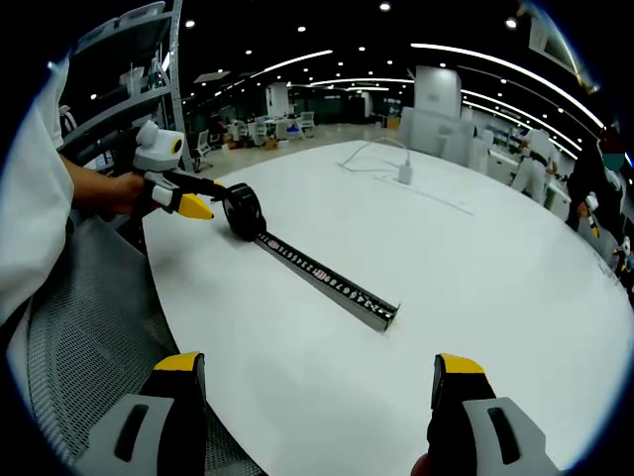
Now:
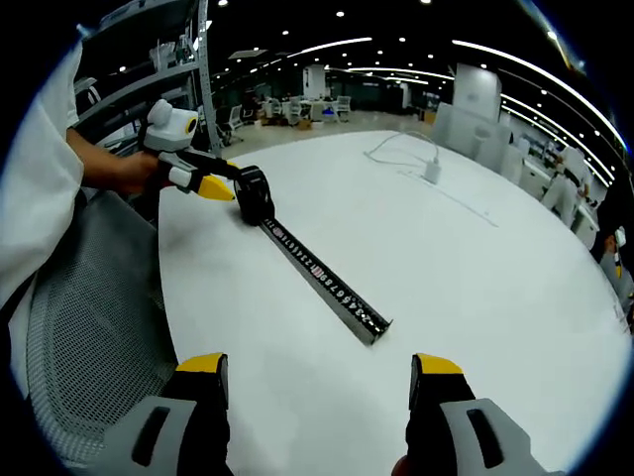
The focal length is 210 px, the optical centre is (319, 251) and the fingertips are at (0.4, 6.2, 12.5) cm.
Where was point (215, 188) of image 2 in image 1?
[197, 208]
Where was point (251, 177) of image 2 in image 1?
[242, 193]
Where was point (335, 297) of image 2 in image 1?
[342, 294]
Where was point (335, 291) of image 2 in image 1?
[341, 288]
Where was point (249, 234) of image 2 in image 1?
[242, 249]
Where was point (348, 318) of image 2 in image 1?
[358, 311]
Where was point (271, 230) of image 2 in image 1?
[267, 243]
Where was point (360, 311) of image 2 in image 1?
[368, 303]
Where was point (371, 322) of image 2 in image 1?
[381, 310]
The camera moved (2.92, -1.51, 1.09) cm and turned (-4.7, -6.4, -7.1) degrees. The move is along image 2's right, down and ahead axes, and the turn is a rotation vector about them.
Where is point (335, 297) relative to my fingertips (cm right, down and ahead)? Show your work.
Match in image 1: (342, 294)
Lens distortion: small
Without the rotation = (342, 294) rotated by (4.7, 6.4, 7.1) degrees = (361, 281)
Shift in x = 361 - 335 = 26 px
Pixels from centre = 361 - 319 = 42 px
Depth = (focal length * move right - pixels from centre * move ahead) / shift = (210 * 2.92 - 42 * 1.09) / 26 = (613.2 - 45.78) / 26 = 567.42 / 26 = 21.8 cm
Right of the camera = (x - centre x) * depth / focal length = (335 - 319) * 21.8 / 210 = 1.7 cm
Down from the camera = (y - centre y) * depth / focal length = (297 - 251) * 21.8 / 210 = 4.8 cm
From the fingertips = (right, down, depth) - fingertips = (1.7, 4.8, 21.8) - (0.4, 6.2, 12.5) = (1.3, -1.4, 9.3) cm
Between the fingers? no
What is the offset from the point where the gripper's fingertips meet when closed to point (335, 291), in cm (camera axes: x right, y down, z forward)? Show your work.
Match in image 1: (341, 288)
Lens distortion: small
Without the rotation = (341, 288) rotated by (4.7, 6.4, 7.1) degrees = (361, 275)
Shift in x = 361 - 335 = 26 px
Pixels from centre = 361 - 319 = 42 px
Depth = (focal length * move right - pixels from centre * move ahead) / shift = (210 * 2.92 - 42 * 1.09) / 26 = (613.2 - 45.78) / 26 = 567.42 / 26 = 21.8 cm
Right of the camera = (x - centre x) * depth / focal length = (335 - 319) * 21.8 / 210 = 1.7 cm
Down from the camera = (y - centre y) * depth / focal length = (291 - 251) * 21.8 / 210 = 4.2 cm
From the fingertips = (right, down, depth) - fingertips = (1.7, 4.2, 21.8) - (0.4, 6.2, 12.5) = (1.3, -2.0, 9.3) cm
Between the fingers? no
